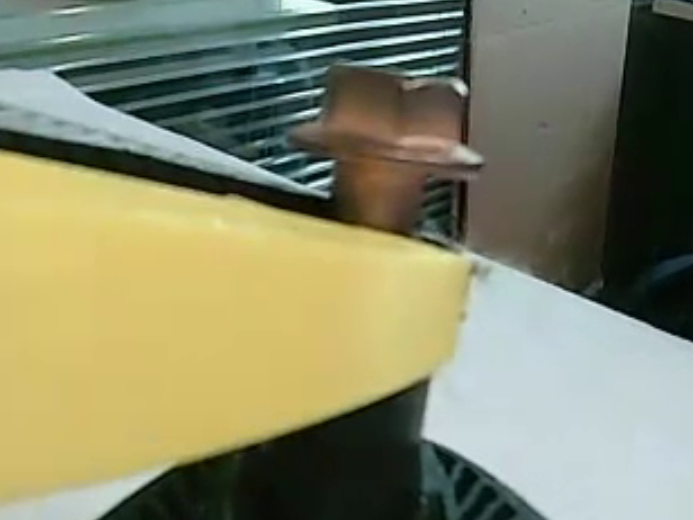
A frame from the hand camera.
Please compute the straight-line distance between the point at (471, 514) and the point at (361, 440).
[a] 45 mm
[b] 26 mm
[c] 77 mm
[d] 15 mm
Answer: [d]
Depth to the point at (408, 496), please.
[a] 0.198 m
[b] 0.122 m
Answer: [b]
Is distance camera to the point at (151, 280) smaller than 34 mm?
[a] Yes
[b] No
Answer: [b]
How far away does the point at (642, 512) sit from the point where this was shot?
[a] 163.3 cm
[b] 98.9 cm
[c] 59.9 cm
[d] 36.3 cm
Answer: [d]
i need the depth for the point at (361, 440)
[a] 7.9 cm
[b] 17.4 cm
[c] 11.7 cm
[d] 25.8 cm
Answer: [c]
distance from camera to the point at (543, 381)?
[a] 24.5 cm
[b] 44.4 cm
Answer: [b]
